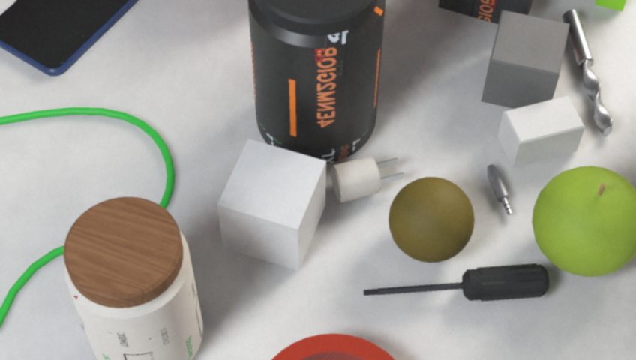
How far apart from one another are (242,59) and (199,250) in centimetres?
16.9

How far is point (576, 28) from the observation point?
33.31 inches

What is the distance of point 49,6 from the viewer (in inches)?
33.94

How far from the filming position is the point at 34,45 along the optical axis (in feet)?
2.758

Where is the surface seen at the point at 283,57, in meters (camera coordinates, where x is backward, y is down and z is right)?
(-0.694, -0.077, -0.022)

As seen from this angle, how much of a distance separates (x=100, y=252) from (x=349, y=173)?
204mm

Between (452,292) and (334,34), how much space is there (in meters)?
0.191

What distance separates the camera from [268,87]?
2.406 feet

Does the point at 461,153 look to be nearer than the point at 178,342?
No

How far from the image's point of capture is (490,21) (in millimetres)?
864

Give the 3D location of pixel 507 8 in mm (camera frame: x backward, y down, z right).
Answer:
(-846, -131, 145)

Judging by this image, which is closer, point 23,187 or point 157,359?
point 157,359

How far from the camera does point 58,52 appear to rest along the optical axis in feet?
2.747

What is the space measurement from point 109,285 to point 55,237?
0.548 ft

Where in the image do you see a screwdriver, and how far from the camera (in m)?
(487, 283), 0.717 m

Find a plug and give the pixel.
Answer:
(499,187)

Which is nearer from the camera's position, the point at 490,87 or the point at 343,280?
the point at 343,280

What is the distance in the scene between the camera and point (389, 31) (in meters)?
0.860

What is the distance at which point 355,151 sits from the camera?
0.790 m
